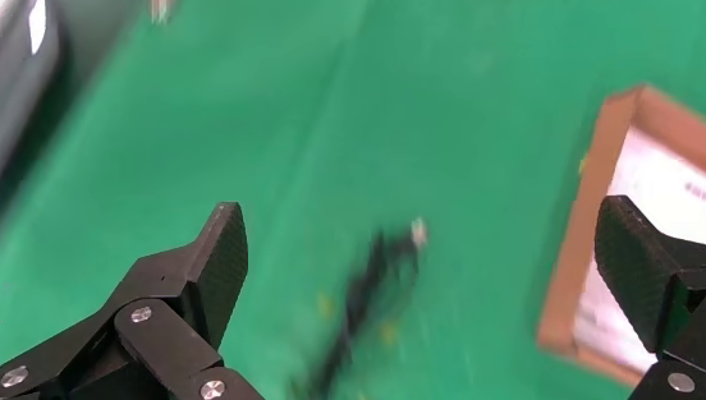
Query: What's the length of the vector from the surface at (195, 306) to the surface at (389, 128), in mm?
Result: 353 mm
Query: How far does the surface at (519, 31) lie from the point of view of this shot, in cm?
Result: 50.2 cm
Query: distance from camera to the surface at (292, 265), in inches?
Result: 16.5 in
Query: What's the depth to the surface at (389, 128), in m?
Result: 0.454 m
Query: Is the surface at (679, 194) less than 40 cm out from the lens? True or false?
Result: False
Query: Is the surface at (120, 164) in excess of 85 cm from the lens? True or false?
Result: False
